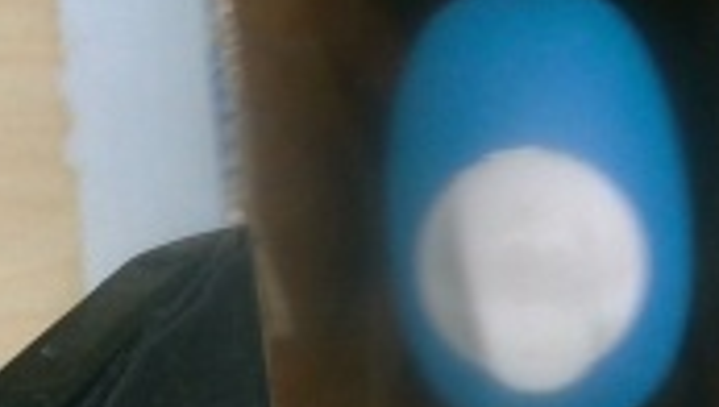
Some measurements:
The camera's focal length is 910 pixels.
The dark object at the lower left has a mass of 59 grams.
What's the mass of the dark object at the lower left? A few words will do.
59 grams

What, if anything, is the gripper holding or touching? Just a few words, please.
Can't tell from this view

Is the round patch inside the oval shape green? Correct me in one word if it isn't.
White

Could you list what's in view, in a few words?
Blue oval with a round patch, brown surface, dark object, pale strip, light wood-like surface

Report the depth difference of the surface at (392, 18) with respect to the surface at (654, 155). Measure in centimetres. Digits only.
11.8

